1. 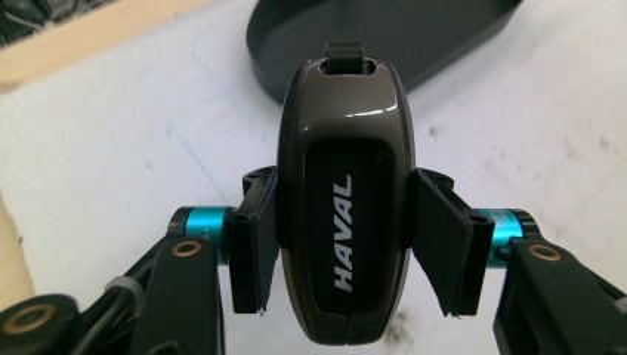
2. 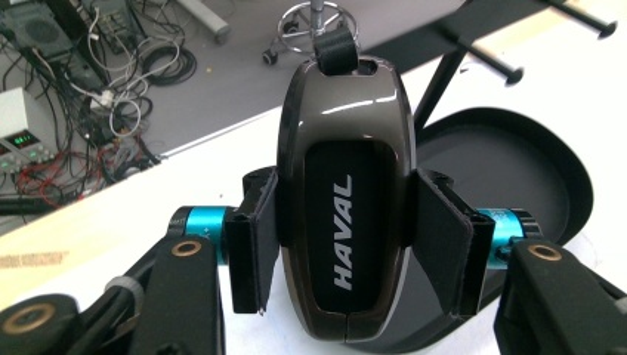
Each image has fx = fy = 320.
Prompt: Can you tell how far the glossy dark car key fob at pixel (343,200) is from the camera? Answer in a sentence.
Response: The camera is separated from the glossy dark car key fob at pixel (343,200) by 0.086 m.

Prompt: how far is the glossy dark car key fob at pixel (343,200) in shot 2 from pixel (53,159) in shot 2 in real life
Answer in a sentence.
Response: The straight-line distance between pixel (53,159) in shot 2 and the glossy dark car key fob at pixel (343,200) in shot 2 is 1.353 m.

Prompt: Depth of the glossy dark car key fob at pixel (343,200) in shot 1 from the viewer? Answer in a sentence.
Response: Relative to the camera, the glossy dark car key fob at pixel (343,200) in shot 1 sits at a depth of 0.086 m.

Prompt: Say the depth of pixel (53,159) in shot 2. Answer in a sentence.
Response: The range from the camera to pixel (53,159) in shot 2 is 1.093 m.

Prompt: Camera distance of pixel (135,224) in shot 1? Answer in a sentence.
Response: Pixel (135,224) in shot 1 is at a depth of 0.231 m.

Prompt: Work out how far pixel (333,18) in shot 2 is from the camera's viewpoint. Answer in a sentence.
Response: Seen from the camera, pixel (333,18) in shot 2 lies at a depth of 1.329 m.

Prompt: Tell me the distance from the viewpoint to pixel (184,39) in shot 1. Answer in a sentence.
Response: The picture puts pixel (184,39) in shot 1 at a depth of 0.302 m.

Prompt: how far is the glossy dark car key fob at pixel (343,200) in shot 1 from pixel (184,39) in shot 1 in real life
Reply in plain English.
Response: Straight-line distance, pixel (184,39) in shot 1 to the glossy dark car key fob at pixel (343,200) in shot 1: 0.287 m.

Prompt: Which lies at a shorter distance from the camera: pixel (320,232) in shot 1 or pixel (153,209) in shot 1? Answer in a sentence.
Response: Measured from the camera, the closer of pixel (320,232) in shot 1 and pixel (153,209) in shot 1 is pixel (320,232) in shot 1.

